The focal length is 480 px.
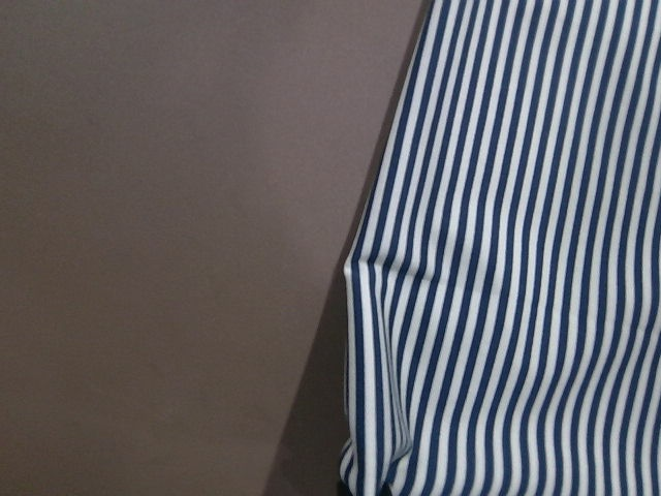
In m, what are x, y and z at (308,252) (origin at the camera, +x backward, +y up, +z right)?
(-0.187, -0.001, -0.009)

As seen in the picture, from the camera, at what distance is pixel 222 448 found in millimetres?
185

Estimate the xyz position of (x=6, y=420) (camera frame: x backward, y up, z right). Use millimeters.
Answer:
(-180, -64, -122)

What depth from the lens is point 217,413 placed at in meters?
0.185

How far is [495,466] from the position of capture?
187 mm

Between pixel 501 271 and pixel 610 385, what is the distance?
6.7cm

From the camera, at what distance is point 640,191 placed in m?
0.201

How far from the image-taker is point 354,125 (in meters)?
0.189

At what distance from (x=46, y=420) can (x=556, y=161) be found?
0.226 meters

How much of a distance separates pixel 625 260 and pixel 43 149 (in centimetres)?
23.7

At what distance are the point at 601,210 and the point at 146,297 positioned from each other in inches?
7.42

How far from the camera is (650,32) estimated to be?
201mm

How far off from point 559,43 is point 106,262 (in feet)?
0.664

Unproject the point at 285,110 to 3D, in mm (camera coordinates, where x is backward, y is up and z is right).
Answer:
(-187, 55, -18)

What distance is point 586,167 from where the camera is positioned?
20.1 centimetres

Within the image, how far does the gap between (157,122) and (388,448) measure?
14.6cm

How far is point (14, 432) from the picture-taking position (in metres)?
0.180

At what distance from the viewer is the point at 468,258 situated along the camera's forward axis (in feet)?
0.624
